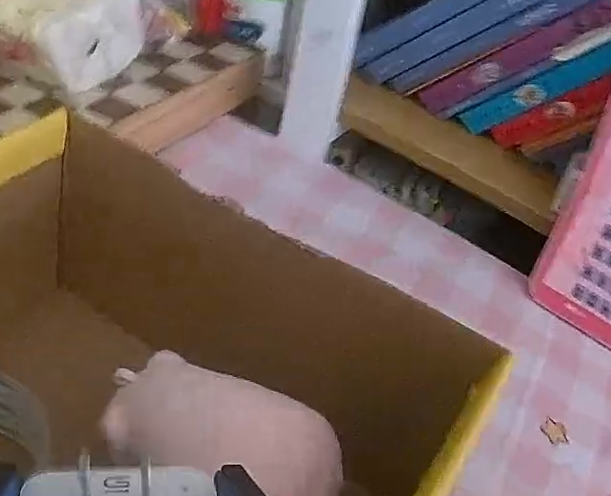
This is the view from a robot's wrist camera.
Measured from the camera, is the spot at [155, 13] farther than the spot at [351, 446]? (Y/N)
Y
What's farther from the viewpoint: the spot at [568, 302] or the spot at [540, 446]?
the spot at [568, 302]
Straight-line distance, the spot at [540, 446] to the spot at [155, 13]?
approximately 0.428 metres
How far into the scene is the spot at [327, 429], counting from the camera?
approximately 0.280 metres
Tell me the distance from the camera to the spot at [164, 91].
approximately 0.509 metres
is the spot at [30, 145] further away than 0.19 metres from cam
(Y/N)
Y
